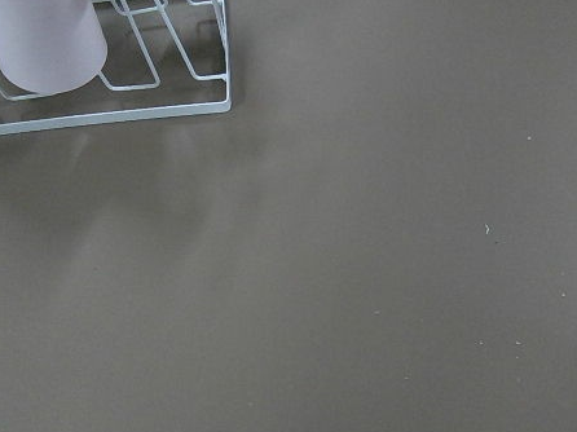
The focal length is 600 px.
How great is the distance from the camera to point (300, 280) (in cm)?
44.6

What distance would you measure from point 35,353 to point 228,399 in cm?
14.6

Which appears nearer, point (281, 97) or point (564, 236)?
point (564, 236)

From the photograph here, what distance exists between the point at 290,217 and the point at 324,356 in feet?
0.353

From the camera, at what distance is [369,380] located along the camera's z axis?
1.372 feet

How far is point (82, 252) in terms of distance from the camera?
46.1 centimetres

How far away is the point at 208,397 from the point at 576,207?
0.305 metres

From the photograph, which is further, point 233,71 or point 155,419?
point 233,71

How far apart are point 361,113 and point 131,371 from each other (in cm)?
26.8

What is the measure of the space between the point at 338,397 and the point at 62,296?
8.52 inches

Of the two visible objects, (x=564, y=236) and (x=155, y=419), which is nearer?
(x=155, y=419)

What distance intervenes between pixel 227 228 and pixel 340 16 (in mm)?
217

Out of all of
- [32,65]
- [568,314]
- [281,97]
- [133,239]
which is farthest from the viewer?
[281,97]

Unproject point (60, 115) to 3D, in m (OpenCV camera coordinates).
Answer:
(-0.192, -0.084, 0.503)

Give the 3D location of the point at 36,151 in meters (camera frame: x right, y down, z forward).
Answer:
(-0.208, -0.053, 0.494)

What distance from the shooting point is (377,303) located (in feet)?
1.434

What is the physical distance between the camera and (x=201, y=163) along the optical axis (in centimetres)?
48.3

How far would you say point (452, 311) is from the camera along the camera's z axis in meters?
0.433

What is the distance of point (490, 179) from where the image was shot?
468 mm

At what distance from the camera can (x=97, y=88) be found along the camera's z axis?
50.9 centimetres

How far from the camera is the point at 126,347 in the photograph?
0.434m

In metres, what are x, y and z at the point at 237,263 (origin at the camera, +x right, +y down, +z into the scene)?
(-0.039, 0.036, 0.452)

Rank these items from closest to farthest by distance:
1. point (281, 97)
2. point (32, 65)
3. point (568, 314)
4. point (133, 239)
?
point (32, 65), point (568, 314), point (133, 239), point (281, 97)
